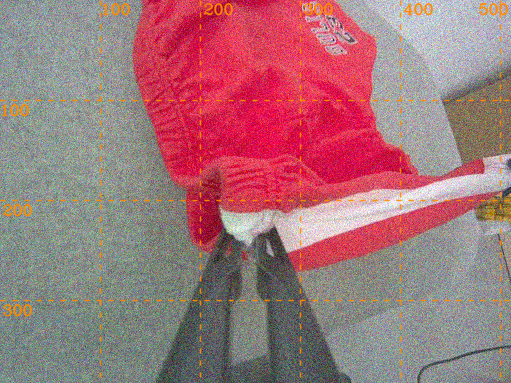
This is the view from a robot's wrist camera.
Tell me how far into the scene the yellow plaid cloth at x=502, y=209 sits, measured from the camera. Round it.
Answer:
116 cm
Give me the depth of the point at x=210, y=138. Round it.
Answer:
15 cm
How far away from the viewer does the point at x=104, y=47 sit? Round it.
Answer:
14 cm
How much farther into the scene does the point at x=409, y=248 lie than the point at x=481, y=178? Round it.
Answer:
12 cm
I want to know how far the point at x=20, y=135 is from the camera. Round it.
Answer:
12 cm
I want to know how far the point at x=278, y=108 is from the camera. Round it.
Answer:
17 cm
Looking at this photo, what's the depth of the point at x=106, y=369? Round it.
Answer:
14 cm
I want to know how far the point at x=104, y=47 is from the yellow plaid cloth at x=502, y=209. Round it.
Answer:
160 cm
